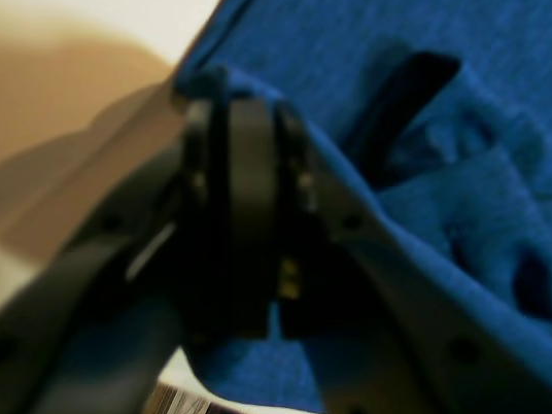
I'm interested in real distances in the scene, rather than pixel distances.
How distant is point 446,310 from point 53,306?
0.049 metres

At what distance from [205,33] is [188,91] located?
0.017 meters

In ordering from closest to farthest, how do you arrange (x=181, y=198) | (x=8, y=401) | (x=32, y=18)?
(x=8, y=401), (x=181, y=198), (x=32, y=18)

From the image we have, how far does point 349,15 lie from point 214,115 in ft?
0.231

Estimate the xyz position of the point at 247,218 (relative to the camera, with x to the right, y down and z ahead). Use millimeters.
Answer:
(-5, 2, 98)

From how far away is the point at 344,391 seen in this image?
86mm

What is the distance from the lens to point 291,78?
160 mm

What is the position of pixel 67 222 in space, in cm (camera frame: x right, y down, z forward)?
(-5.5, 0.4, 14.5)

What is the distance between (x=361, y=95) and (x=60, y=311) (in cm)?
12.0

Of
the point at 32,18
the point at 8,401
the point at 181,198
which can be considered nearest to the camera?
the point at 8,401

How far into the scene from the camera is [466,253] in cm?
17.8

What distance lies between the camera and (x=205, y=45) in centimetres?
15.1

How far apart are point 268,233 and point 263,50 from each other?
75 millimetres

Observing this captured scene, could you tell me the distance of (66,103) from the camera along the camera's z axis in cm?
14.2

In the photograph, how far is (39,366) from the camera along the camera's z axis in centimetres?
6.1

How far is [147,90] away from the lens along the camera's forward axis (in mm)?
147

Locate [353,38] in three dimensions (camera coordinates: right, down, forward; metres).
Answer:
(0.023, -0.050, 0.164)

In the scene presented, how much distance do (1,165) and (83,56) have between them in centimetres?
3.5

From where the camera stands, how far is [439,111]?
0.173 metres

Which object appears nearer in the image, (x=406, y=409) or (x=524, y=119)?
(x=406, y=409)

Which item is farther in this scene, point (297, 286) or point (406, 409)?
point (297, 286)

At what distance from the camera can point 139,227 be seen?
8.4 centimetres

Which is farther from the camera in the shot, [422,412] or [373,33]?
[373,33]
